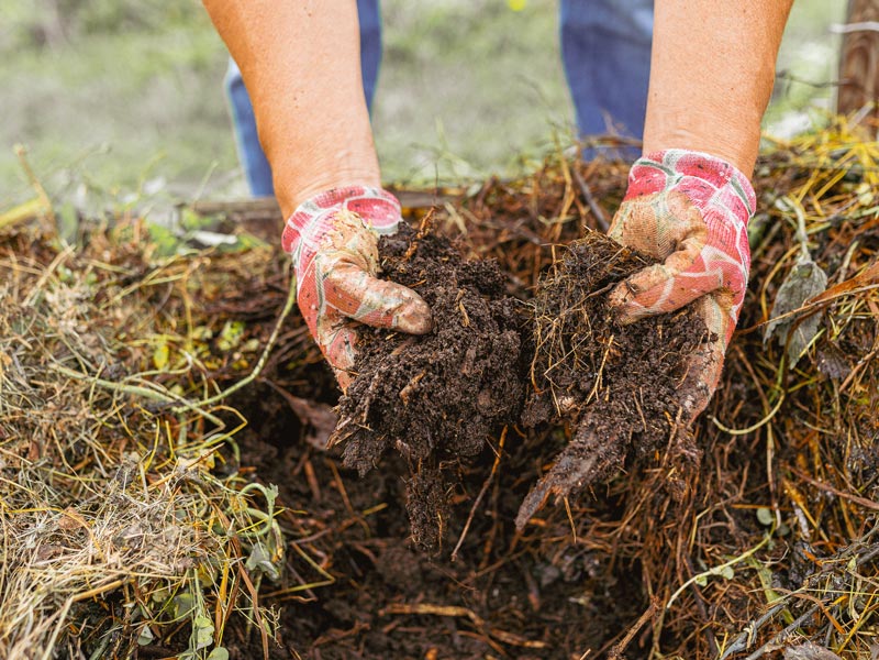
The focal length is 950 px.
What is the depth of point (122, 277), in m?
0.802
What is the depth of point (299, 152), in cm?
67.1
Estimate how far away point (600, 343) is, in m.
0.601
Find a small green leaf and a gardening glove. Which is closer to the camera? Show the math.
Small green leaf: at (791, 301), depth ≈ 68.2 cm
Gardening glove: at (690, 253), depth ≈ 59.5 cm
Depths: 59.5 < 68.2
Closer to the camera: gardening glove
